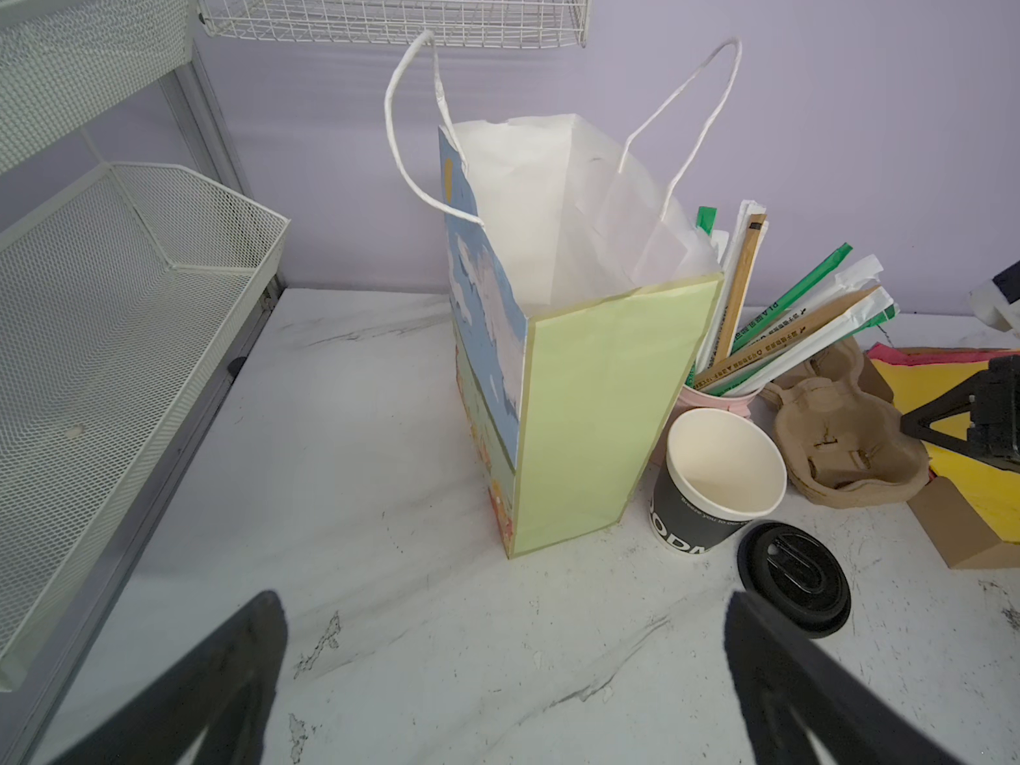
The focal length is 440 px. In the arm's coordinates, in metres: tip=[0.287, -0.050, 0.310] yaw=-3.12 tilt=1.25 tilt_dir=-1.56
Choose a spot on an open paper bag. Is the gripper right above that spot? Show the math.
Open paper bag: pixel (607, 390)
Where the gripper would land: below the picture
Offset right in the picture ≈ 0.061 m
Offset up in the picture ≈ 0.139 m
Picture right, in the arm's axes = (cos(yaw), sin(yaw)) = (cos(-3.12), sin(-3.12)) = (-1.000, -0.022)
Picture up, in the arm's axes = (-sin(yaw), cos(yaw)) = (0.022, -1.000)
Move = offset right × picture right + offset up × picture up = 0.061 × (-1.000, -0.022) + 0.139 × (0.022, -1.000) = (-0.058, -0.140) m
Goal = tip + move = (0.287, -0.050) + (-0.058, -0.140) = (0.229, -0.190) m
Distance to move = √((-0.058)² + (-0.140)²) = 0.152 m
Lined up (within 0.02 m)? 0.152 ≥ 0.02, so no
